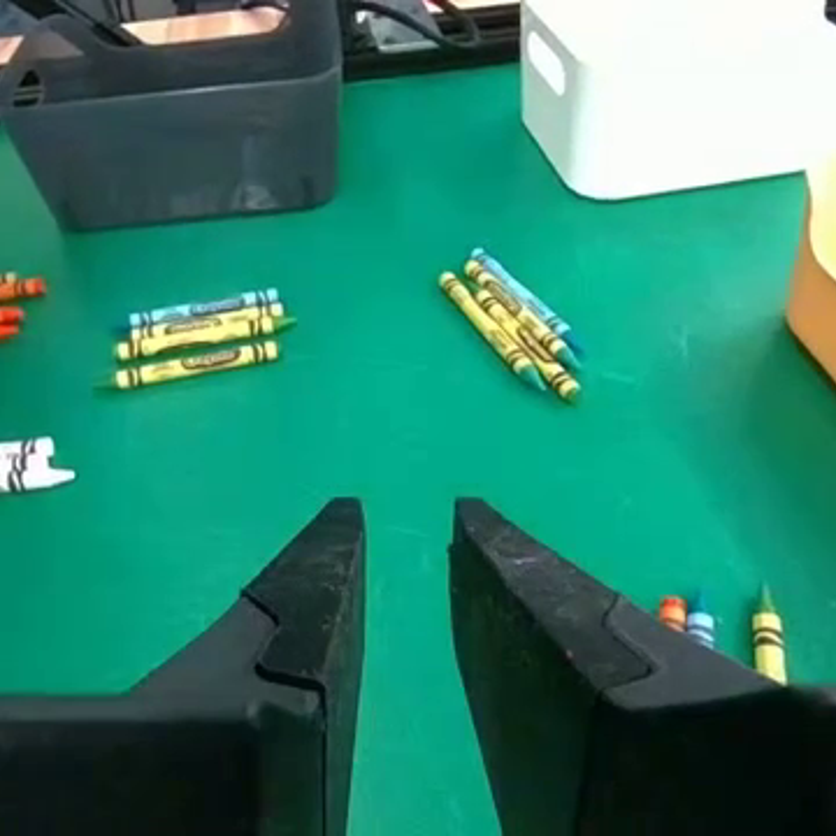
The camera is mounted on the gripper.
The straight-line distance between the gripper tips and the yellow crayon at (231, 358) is 268 millimeters.
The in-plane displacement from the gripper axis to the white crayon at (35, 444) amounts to 149 millimeters to the left and 74 millimeters down.
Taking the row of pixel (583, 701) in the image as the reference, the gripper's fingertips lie above it.
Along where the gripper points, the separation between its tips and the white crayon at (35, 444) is 216 millimeters.
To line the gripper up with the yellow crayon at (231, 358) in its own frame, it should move 66 millimeters to the left and 46 millimeters down.
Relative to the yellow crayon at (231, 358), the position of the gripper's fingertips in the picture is lower.
